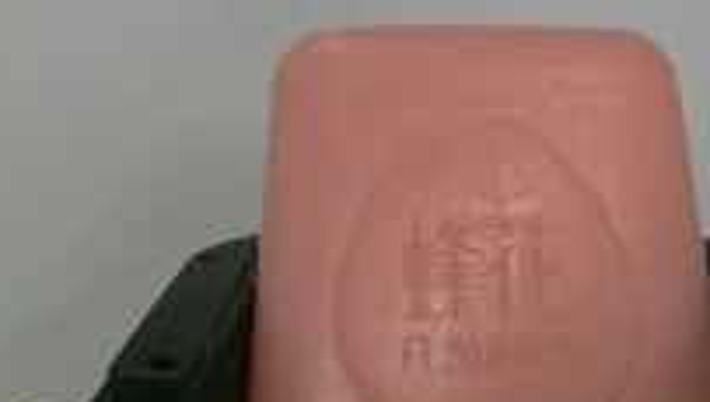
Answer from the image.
In this photo, does the pink soap bar at column 494, row 354 lie less than 30mm from the point the shot was taken from? Yes or no?
Answer: no
Is the point at column 589, row 40 less than 50mm away from where the picture was taken? Yes or no?
Answer: no
Say how much deeper the point at column 15, row 235 sits than the point at column 407, row 201. Measure in mm. Answer in a sentence.
Answer: The point at column 15, row 235 is 71mm farther back.
Find the depth of the point at column 166, row 187. Measure in mm. Tell me briefly.
Answer: 157mm, roughly.
I'm checking: the point at column 470, row 138 further than 200mm from the camera? Yes or no?
Answer: no
From where this photo was taken, how far away is the point at column 267, row 214 (mm)? Tell me briefly.
Answer: Maybe 88mm.
